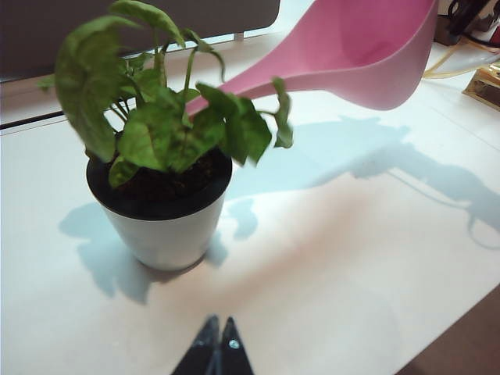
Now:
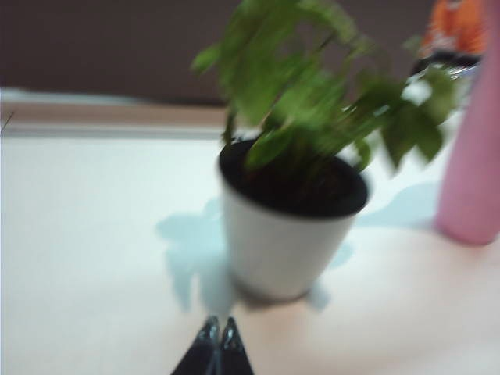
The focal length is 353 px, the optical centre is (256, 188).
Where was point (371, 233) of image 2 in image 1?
[259, 177]
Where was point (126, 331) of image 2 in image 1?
[58, 334]
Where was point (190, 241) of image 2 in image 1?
[95, 233]
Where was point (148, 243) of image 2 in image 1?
[54, 247]
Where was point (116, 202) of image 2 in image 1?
[10, 213]
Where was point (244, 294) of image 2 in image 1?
[156, 268]
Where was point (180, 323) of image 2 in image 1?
[104, 312]
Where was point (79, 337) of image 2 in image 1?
[18, 351]
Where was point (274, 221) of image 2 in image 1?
[156, 221]
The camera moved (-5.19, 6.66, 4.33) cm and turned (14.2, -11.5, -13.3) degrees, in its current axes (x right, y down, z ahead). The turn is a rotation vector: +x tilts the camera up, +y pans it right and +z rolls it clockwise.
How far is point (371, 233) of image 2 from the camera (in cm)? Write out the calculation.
In image 1: (259, 177)
Lens distortion: small
Corrected for the turn = (259, 177) rotated by (-14.2, 11.5, 13.3) degrees = (324, 276)
Parallax in x = 324 - 371 = -47 px
Pixels from centre = 324 - 256 = 68 px
Depth = (focal length * move right - pixels from centre * move ahead) / parallax = (353 * (-5.19) - 68 * 4.33) / (-47) = (-1832.07 - 294.44) / (-47) = -2126.51 / (-47) = 45.2 cm
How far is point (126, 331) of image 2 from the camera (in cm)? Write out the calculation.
In image 1: (58, 334)
Lens distortion: small
Corrected for the turn = (58, 334) rotated by (-14.2, 11.5, 13.3) degrees = (87, 382)
Parallax in y = 382 - 331 = 51 px
Pixels from centre = 382 - 188 = 194 px
Depth = (focal length * move down - pixels from centre * move ahead) / parallax = (353 * 6.66 - 194 * 4.33) / 51 = (2350.98 - 840.02) / 51 = 1510.96 / 51 = 29.6 cm
